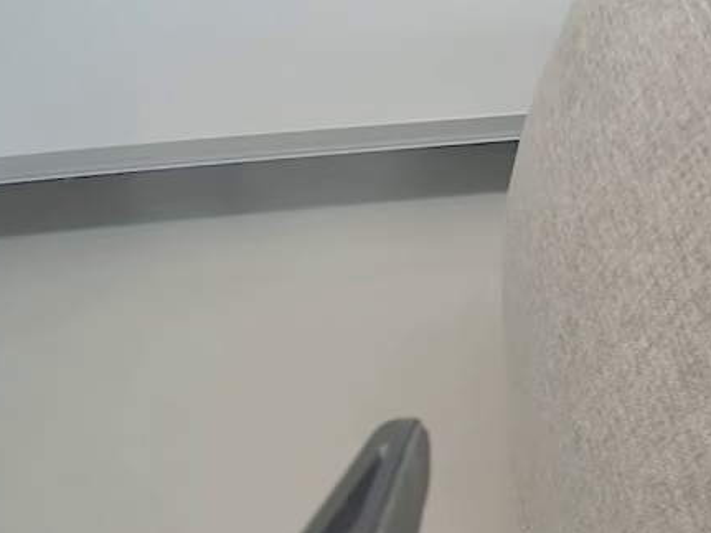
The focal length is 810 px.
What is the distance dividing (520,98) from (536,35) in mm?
45

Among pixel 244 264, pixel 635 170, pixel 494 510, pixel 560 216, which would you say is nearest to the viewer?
pixel 635 170

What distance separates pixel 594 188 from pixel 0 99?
1.538 ft

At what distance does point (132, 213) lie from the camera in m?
0.66

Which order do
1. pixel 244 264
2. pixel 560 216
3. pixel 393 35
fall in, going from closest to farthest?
1. pixel 560 216
2. pixel 393 35
3. pixel 244 264

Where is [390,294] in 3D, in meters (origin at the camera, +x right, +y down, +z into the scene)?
(0.024, 0.019, 0.563)

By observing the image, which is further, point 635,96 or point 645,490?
point 635,96

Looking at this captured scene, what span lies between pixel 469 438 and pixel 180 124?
275mm

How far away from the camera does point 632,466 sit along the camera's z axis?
0.14m

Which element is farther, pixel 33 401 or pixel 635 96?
pixel 33 401

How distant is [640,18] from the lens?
187mm

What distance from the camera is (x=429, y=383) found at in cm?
50.3

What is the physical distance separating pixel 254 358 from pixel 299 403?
0.160 ft

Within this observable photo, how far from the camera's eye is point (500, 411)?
47.8 cm

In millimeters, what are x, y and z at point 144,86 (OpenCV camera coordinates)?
(-123, -107, 555)

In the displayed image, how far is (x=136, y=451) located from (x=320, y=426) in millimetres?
106

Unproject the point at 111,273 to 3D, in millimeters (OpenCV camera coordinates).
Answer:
(-163, 7, 617)

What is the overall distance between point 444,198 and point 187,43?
20.2cm

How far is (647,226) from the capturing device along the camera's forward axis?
0.15 metres

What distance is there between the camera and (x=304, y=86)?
0.55 metres

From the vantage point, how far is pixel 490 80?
1.791ft

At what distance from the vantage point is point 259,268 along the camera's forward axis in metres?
0.60

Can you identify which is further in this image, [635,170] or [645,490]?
[635,170]
